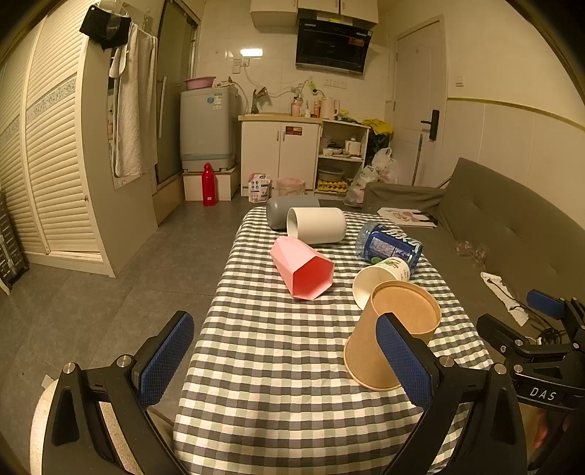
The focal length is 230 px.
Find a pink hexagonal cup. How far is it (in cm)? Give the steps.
Position in the image: (305, 271)
Opposite edges: (287, 288), (312, 248)
Size in the image = √((312 - 287)² + (288 - 248)²) = 47 px
True size ≈ 5.9 cm
Distance from the camera = focal length · true size / size in the image = 230 · 5.9 / 47 = 28.9 cm
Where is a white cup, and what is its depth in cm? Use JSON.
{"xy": [393, 268], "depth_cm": 26.1}
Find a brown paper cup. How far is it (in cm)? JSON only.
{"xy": [413, 306], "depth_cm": 18.4}
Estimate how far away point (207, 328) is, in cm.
24.2
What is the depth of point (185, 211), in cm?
178.8
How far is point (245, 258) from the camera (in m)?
0.369
